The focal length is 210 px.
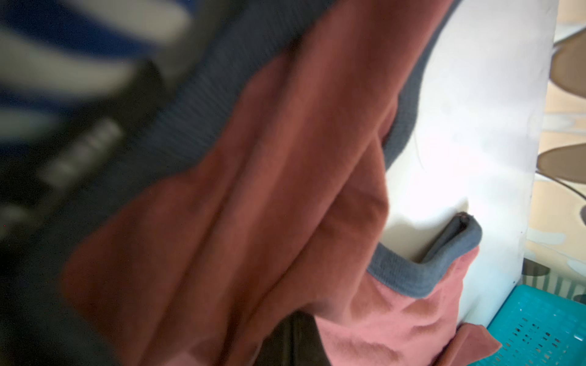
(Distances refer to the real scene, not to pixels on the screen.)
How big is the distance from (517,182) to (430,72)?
21.9cm

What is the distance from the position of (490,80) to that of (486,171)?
0.07 m

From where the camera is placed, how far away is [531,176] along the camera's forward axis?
0.23 metres

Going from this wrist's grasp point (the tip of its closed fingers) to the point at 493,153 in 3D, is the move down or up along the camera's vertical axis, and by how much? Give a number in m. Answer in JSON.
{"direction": "up", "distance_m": 0.072}

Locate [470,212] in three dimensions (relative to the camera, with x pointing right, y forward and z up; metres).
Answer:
(0.150, 0.173, -0.023)

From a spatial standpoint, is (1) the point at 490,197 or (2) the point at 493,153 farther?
(1) the point at 490,197

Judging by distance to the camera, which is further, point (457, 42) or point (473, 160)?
point (473, 160)

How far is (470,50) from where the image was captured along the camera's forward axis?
4.06 inches

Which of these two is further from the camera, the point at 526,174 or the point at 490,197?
the point at 526,174

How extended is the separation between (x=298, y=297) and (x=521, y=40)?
0.19 metres

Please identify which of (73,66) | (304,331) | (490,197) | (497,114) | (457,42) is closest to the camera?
(73,66)

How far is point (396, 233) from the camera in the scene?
12.6 cm

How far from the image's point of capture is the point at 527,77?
146 millimetres

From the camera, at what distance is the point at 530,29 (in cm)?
12.7

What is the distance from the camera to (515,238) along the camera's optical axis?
0.29 meters

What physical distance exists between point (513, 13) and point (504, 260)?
33.3 cm

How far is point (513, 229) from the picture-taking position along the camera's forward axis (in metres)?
0.27

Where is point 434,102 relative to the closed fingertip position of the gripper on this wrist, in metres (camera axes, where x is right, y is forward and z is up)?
(0.071, 0.007, 0.088)

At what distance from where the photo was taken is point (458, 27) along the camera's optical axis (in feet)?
0.30

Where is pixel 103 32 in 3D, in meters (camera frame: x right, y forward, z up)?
(-0.042, 0.045, 0.031)

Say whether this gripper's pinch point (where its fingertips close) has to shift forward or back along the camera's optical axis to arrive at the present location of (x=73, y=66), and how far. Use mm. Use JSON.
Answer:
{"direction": "back", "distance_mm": 49}

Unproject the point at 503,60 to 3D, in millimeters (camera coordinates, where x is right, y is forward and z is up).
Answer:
(127, 122, 69)

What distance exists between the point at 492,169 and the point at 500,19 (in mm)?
107

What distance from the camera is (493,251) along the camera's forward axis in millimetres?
258

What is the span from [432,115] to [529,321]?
526mm

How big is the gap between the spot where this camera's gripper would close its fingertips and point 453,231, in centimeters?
14.1

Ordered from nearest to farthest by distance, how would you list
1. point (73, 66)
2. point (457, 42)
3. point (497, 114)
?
1. point (73, 66)
2. point (457, 42)
3. point (497, 114)
